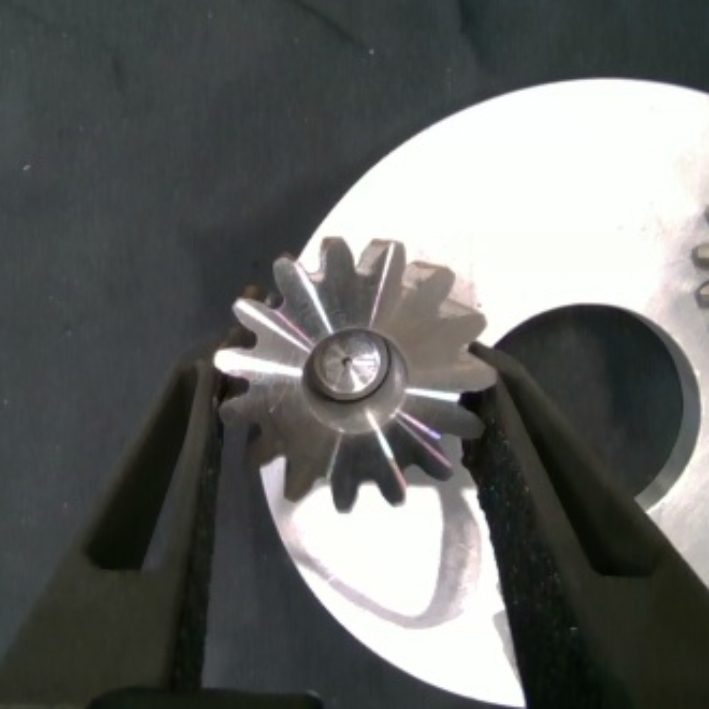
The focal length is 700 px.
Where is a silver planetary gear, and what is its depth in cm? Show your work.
Pixel: (359, 370)
Opposite edges: (337, 240), (367, 479)
Apparent size = sqrt((367 - 337)**2 + (479 - 240)**2) = 241 px
True size ~ 3.8 cm
Distance = focal length * true size / apparent size = 700 * 3.8 / 241 = 11.0 cm
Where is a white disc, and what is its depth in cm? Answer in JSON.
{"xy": [551, 190], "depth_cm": 13.7}
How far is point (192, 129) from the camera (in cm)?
14.5
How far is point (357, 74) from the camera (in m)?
0.141
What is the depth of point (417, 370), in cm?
10.8
